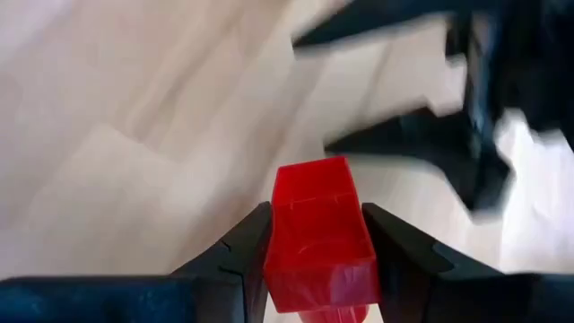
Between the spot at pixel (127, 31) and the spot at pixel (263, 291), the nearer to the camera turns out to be the spot at pixel (263, 291).
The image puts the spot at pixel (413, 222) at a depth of 9.3 in.
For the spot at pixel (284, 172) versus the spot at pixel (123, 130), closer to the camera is the spot at pixel (284, 172).
